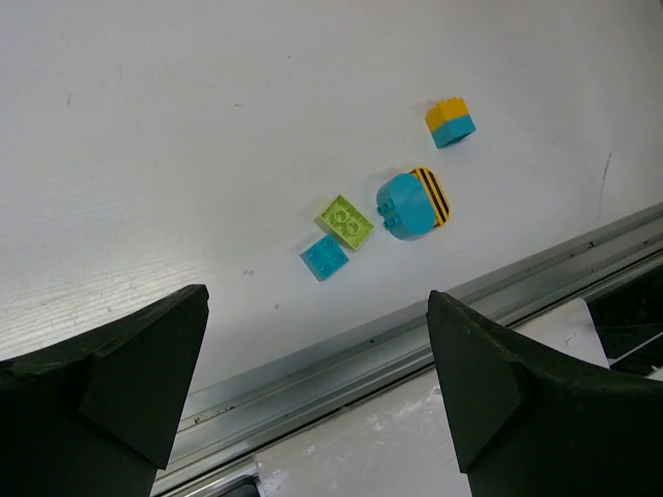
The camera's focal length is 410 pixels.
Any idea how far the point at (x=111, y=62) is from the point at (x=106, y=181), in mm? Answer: approx 110 mm
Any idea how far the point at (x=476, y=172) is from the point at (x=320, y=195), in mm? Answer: approx 188 mm
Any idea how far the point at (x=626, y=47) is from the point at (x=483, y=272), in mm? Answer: approx 415 mm
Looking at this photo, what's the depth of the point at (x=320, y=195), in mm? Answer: It's about 400 mm away.
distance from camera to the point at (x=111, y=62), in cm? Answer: 35.8 cm or so.
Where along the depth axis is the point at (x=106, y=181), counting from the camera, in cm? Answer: I'd say 34.4 cm.
